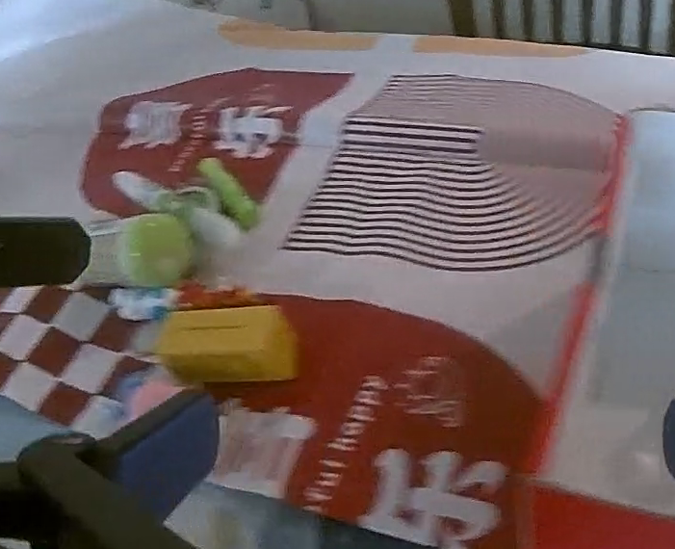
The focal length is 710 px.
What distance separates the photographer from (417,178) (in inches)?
19.37

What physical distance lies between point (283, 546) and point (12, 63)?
2.433ft

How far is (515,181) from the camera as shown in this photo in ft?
1.545

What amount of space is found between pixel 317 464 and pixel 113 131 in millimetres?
413

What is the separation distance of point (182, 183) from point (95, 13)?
0.407m

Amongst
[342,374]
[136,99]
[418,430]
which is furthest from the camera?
[136,99]

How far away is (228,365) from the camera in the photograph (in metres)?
0.392

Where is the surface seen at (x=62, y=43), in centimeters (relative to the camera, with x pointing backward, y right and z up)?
(-82.2, -35.3, 27.9)

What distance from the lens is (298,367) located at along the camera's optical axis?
404 mm

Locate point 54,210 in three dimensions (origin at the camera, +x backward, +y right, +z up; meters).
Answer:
(-0.576, -0.242, 0.051)

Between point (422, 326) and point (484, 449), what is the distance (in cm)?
8.7

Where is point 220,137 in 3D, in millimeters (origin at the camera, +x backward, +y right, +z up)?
(-585, -99, 112)

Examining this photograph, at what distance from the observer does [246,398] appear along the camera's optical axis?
398 millimetres

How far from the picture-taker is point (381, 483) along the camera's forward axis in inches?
13.48

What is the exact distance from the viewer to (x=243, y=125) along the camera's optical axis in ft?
1.892

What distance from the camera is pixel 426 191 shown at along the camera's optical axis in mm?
482

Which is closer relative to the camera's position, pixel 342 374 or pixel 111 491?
pixel 111 491

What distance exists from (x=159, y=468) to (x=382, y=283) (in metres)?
0.332

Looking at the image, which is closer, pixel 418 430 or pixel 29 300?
pixel 418 430

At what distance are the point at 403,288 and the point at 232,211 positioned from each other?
147mm

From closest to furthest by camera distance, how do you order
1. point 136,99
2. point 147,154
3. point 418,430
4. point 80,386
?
1. point 418,430
2. point 80,386
3. point 147,154
4. point 136,99

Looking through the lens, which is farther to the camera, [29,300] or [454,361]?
[29,300]

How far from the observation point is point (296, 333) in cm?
42.2
